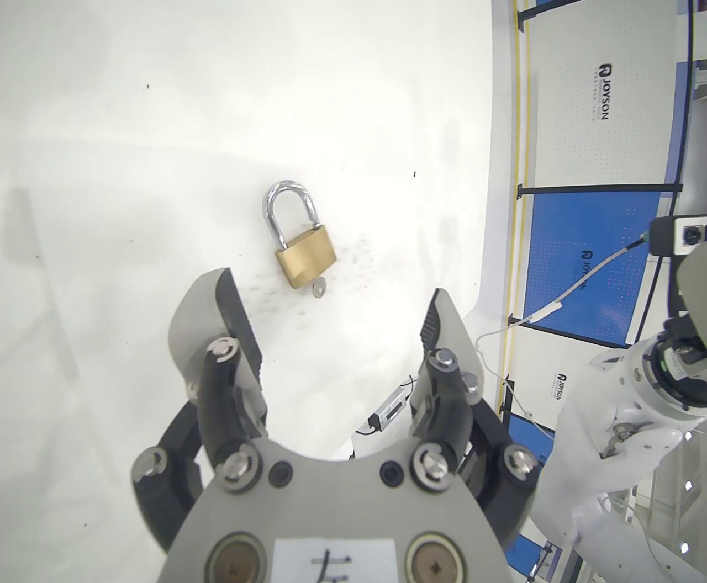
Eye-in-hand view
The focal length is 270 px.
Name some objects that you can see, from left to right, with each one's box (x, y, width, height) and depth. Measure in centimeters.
1. brass padlock: [262, 181, 74, 116]; 20.3 cm
2. small silver key: [312, 277, 15, 22]; 23.0 cm

